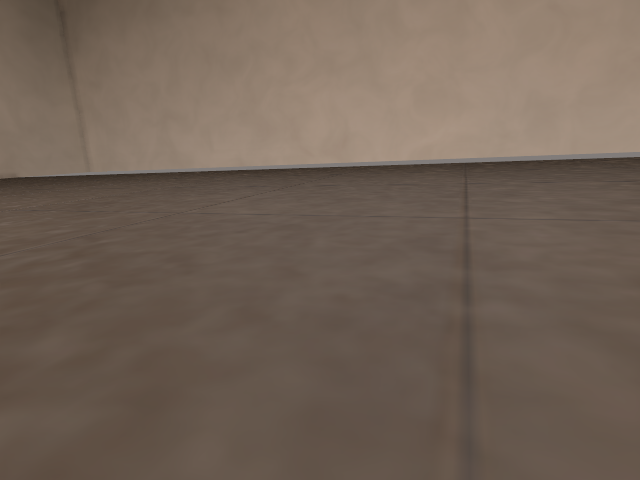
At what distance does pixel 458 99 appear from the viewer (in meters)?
3.235

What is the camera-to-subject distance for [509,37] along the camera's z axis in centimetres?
299.8

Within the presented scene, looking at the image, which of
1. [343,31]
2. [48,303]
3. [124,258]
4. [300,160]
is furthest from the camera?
[300,160]

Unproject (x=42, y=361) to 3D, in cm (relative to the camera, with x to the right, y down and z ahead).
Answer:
(-17.3, 7.6, 22.9)

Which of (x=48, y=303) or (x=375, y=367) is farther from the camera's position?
(x=48, y=303)

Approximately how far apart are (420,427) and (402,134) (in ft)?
11.678

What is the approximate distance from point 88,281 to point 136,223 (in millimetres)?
366

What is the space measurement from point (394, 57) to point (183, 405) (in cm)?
368.2

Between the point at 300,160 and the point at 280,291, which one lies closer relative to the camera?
the point at 280,291

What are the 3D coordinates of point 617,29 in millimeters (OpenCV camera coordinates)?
(2225, -1574, 2748)

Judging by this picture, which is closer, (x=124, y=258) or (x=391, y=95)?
(x=124, y=258)

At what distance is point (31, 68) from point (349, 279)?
221.51 inches

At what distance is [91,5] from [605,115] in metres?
5.513

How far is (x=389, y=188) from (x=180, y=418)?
101.9 centimetres

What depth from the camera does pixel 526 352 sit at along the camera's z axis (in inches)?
8.39

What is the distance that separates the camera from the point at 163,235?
592mm

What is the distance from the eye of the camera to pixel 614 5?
2723 millimetres

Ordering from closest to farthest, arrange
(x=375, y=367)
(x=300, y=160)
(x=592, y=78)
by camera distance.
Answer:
(x=375, y=367)
(x=592, y=78)
(x=300, y=160)

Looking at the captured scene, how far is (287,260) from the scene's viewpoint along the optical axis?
42.0cm

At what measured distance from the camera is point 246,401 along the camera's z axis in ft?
0.599

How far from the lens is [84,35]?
4.538m

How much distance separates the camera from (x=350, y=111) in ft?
11.794

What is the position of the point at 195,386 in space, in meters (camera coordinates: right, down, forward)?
(-0.067, 0.078, 0.196)
